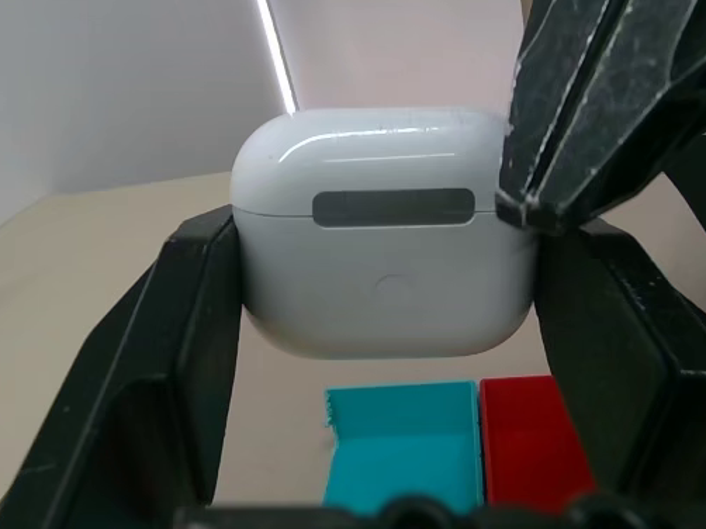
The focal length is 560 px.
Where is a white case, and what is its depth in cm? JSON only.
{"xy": [384, 231], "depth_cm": 8.4}
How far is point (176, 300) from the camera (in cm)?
6.8
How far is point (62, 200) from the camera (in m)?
0.797
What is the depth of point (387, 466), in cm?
24.3
